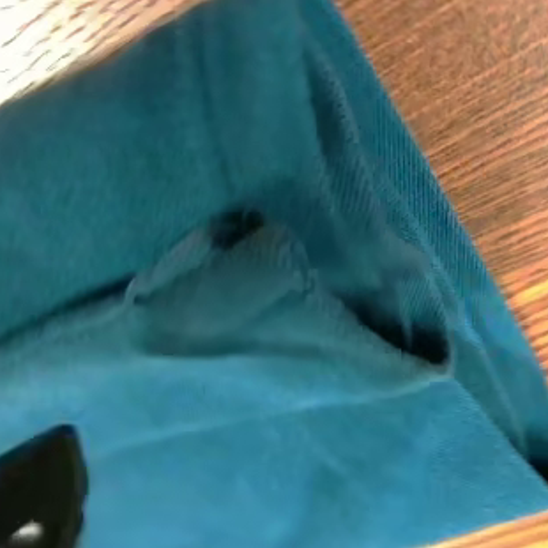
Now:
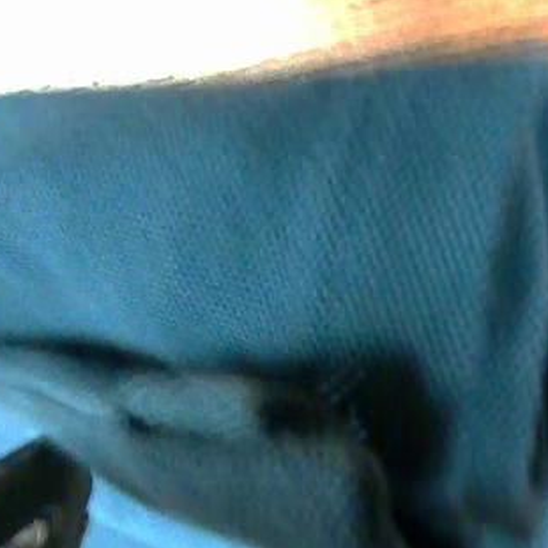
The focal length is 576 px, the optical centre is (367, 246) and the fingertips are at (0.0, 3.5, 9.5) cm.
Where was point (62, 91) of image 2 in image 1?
out of view
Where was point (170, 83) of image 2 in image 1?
[37, 86]
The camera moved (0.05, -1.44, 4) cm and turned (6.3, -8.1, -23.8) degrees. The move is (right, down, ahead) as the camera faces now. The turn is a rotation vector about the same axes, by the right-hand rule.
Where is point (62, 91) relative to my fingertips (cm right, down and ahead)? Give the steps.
In image 1: out of view, so can't triangulate
Depth ≈ 10.8 cm
Right of the camera = (x - centre x) · depth / focal length = (62 - 367) · 10.8 / 576 = -5.7 cm
Down from the camera = (y - centre y) · depth / focal length = (91 - 246) · 10.8 / 576 = -2.9 cm
From the fingertips = (right, down, depth) - fingertips = (-5.7, -2.9, 10.8) - (0.0, 3.5, 9.5) = (-5.7, -6.4, 1.3) cm
Between the fingers? no
